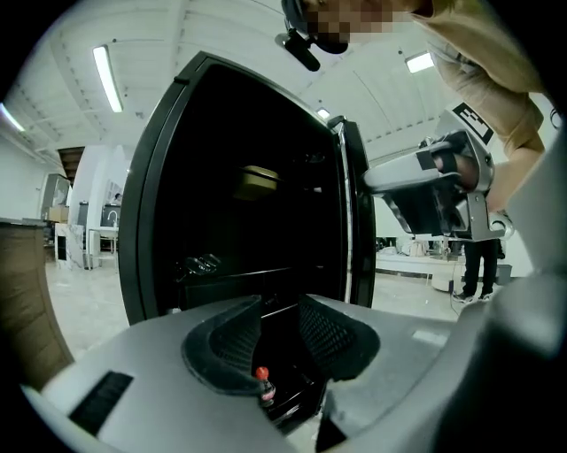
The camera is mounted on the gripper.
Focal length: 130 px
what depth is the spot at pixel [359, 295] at It's about 25.0 centimeters away.
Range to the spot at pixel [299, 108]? The camera is 22.9 centimeters from the spot at pixel [299, 108].
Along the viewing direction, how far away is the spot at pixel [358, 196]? Close to 26.8 centimeters.
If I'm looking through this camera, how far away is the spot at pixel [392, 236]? Somewhere near 235.7 centimeters.
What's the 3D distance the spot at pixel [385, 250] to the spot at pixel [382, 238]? That's roughly 35.0 centimeters.
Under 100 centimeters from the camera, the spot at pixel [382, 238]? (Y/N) N
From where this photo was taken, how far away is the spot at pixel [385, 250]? Depth: 238.9 centimeters.
